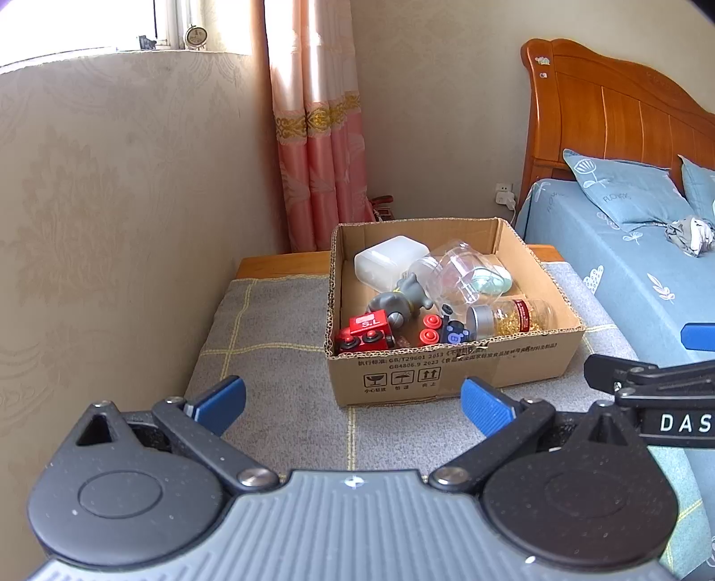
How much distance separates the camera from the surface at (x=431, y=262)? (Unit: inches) Approximately 15.0 inches
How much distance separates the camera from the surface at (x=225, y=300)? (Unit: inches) Approximately 17.9 inches
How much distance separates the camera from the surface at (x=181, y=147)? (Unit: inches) Approximately 13.7 inches
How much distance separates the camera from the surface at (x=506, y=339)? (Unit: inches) Approximately 10.4 inches
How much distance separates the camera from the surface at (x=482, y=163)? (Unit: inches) Approximately 51.0 inches
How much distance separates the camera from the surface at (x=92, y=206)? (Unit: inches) Approximately 8.2 inches
